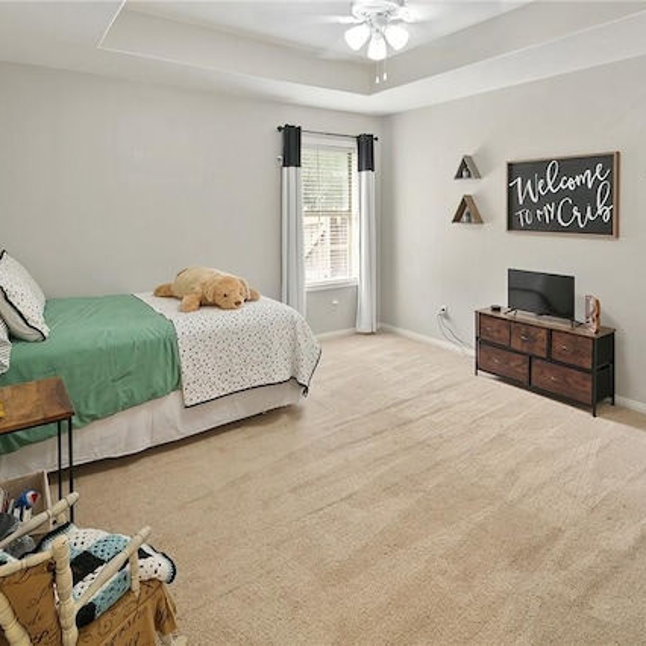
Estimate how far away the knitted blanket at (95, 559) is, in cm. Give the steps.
Edge pixels: (76, 616), (176, 565)
Physical span ≈ 30.1 cm
Span in pixels = √((176 - 76)² + (616 - 565)²) = 112 px
Focal length ≈ 540 px
Distance = focal length × physical span / span in pixels = 540 × 30.1 / 112 = 145.1 cm
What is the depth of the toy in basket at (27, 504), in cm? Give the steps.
Edge pixels: (31, 489), (20, 521)
Physical span ≈ 13.4 cm
Span in pixels = √((31 - 20)² + (521 - 489)²) = 34 px
Distance = focal length × physical span / span in pixels = 540 × 13.4 / 34 = 212.8 cm
